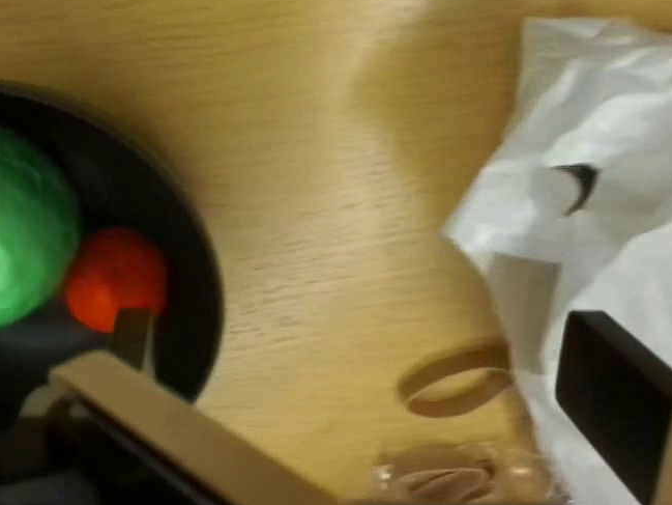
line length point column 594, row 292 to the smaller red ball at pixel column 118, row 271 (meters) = 0.17
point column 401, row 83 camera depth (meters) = 0.32
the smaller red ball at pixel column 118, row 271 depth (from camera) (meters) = 0.29
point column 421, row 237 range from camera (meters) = 0.35
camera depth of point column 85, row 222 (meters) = 0.32
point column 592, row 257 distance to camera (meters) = 0.25
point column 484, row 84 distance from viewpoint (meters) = 0.32
